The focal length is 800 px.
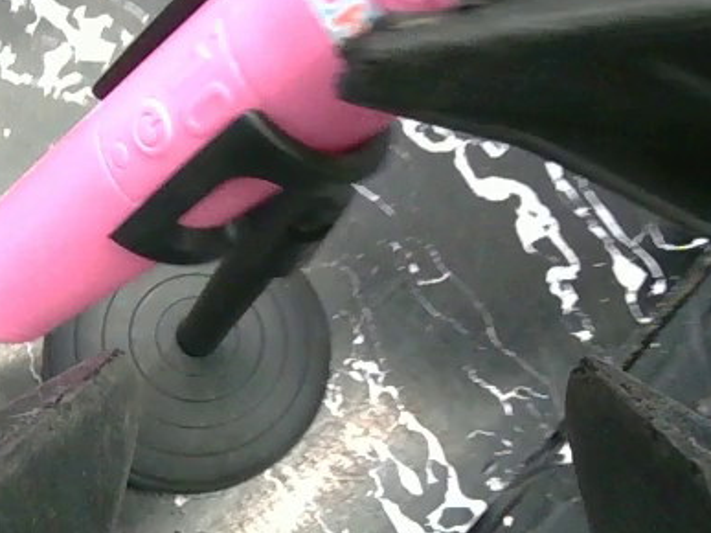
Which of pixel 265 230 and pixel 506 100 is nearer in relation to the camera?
pixel 506 100

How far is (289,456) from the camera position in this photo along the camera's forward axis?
0.34 metres

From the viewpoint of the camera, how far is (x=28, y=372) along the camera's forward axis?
1.012ft

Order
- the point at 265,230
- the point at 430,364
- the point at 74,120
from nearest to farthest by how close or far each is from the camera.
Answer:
the point at 265,230 < the point at 74,120 < the point at 430,364

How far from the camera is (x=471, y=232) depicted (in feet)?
1.28

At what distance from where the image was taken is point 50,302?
6.90 inches

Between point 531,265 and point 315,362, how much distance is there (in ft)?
0.42

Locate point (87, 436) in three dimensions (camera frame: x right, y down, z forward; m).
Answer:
(-0.041, 0.026, 0.122)

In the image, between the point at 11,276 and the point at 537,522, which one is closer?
the point at 11,276

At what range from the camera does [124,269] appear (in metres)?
0.16

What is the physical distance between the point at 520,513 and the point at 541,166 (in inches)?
6.88

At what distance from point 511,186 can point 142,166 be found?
0.958ft

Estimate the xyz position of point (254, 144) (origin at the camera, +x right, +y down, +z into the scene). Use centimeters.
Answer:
(-1.6, -1.9, 12.5)

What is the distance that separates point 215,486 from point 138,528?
3.3 cm

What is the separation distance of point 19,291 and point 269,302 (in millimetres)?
165

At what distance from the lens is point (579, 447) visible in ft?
0.46

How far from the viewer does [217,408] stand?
31.5 cm

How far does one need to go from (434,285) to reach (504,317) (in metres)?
0.04

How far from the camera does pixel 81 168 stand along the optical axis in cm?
14.9

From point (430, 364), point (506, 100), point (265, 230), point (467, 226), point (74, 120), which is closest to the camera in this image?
point (506, 100)

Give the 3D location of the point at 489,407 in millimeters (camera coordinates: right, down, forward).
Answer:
(63, 66, 373)

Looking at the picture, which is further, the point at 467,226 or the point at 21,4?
the point at 467,226

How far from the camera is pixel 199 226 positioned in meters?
0.15
